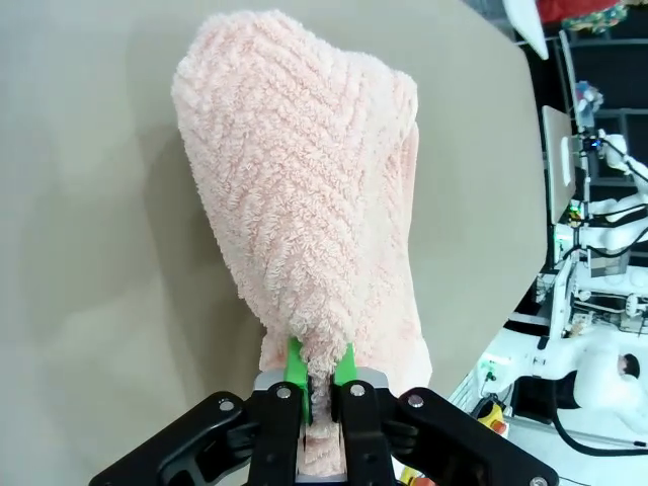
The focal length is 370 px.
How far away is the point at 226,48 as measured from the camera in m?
0.12

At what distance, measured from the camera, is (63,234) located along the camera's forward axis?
15.1 cm

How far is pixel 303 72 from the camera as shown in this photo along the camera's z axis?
12.6 centimetres

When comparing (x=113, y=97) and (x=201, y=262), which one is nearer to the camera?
(x=113, y=97)

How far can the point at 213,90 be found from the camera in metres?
0.12

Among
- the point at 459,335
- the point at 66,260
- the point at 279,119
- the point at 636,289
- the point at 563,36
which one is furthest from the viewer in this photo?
the point at 563,36

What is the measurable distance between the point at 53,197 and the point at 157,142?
6.6cm

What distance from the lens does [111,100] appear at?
0.16m

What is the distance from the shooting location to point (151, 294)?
0.19m

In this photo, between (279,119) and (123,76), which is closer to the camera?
(279,119)

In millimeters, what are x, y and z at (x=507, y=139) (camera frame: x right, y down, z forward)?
(354, -210, 624)

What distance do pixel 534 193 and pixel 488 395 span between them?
1.938ft

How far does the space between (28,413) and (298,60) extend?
0.21 metres

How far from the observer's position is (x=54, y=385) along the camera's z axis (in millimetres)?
146

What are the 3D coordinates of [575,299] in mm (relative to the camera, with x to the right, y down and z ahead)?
(2033, 407, 2461)

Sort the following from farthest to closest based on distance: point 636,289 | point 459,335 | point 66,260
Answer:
point 636,289 > point 459,335 > point 66,260

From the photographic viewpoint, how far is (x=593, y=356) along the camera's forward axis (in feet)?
2.38

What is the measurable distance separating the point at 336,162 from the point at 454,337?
410 millimetres

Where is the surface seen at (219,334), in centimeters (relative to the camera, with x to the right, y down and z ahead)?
(-6.5, 5.4, 22.1)

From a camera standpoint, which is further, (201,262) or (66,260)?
(201,262)

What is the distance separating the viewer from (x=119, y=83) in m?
0.16

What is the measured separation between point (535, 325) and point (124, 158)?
93.96 inches

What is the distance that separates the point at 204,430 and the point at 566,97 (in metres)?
4.31
